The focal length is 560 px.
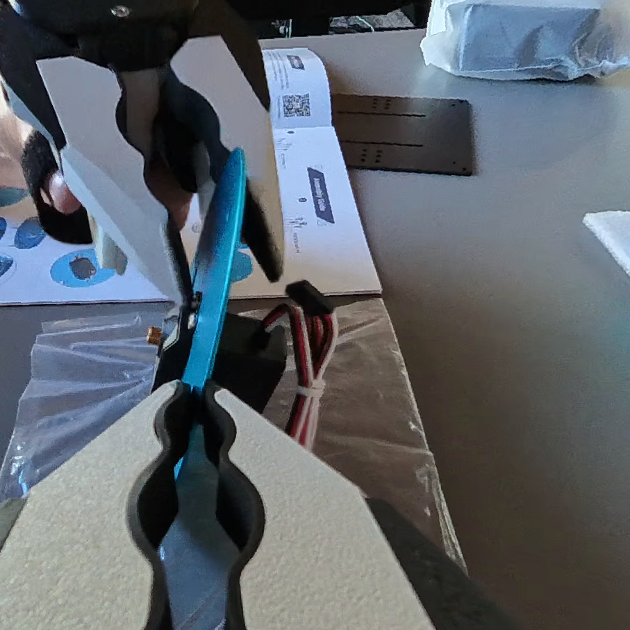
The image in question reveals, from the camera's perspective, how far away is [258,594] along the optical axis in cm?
7.1

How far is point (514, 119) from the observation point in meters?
0.510

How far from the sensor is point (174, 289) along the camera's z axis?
0.571ft

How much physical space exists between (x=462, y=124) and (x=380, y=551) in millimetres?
457

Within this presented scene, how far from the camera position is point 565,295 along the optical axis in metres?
0.328

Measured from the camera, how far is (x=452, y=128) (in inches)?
19.44

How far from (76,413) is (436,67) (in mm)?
493

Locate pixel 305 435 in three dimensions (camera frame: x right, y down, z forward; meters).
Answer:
(-0.004, 0.039, 0.176)

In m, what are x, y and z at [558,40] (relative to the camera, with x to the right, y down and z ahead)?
(0.180, -0.200, 0.557)

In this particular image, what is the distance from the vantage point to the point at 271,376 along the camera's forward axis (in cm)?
17.7

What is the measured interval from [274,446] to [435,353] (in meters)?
0.187

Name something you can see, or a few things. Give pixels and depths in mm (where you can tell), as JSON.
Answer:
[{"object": "clear plastic bag", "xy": [86, 361]}, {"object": "black plate", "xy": [403, 130], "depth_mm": 488}, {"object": "black servo", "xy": [248, 361], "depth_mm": 172}, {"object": "instruction sheet", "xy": [6, 253], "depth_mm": 327}, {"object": "disc", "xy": [219, 231], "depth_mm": 177}]

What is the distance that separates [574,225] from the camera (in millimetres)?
386

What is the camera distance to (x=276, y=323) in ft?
0.597
